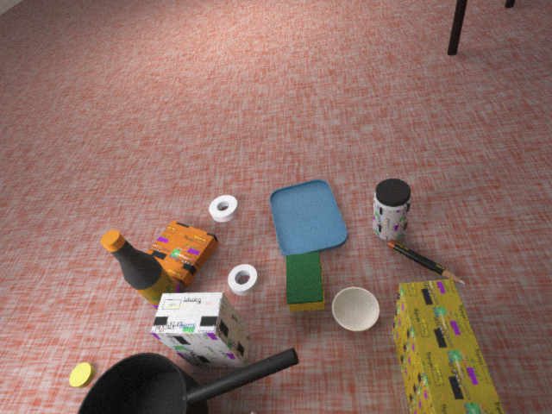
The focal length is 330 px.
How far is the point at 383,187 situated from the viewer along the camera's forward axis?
0.619m

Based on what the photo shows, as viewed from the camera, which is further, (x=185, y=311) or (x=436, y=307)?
(x=185, y=311)

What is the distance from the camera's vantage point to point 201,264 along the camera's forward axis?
726mm

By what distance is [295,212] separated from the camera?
2.548ft

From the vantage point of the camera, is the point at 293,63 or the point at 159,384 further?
the point at 293,63

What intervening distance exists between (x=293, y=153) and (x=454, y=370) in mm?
663

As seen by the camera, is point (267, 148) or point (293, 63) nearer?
point (267, 148)

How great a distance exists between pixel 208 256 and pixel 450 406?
1.726 feet

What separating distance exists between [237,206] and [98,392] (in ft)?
1.475

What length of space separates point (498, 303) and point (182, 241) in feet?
2.030

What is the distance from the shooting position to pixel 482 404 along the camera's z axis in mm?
338

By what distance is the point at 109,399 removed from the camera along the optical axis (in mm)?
543

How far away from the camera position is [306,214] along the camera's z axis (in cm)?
76.7

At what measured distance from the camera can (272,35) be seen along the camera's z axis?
4.800 ft

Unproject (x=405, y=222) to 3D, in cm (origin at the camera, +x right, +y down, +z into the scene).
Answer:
(24.9, 2.9, 64.3)

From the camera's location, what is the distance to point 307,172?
861mm

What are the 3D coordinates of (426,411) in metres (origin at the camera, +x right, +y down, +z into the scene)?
(0.170, 0.232, 0.379)
